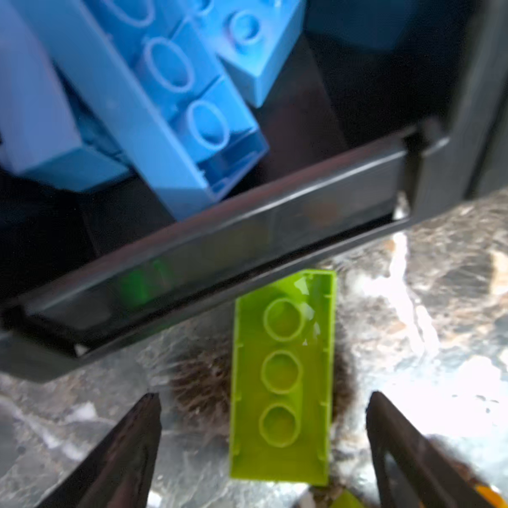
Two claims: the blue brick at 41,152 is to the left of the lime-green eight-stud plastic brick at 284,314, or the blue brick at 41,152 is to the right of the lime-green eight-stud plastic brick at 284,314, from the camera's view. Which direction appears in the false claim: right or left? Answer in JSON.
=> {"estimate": "right"}
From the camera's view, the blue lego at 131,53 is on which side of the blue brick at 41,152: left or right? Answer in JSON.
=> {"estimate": "right"}
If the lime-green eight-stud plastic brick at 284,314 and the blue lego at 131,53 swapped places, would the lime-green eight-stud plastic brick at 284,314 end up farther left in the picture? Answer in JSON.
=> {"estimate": "yes"}
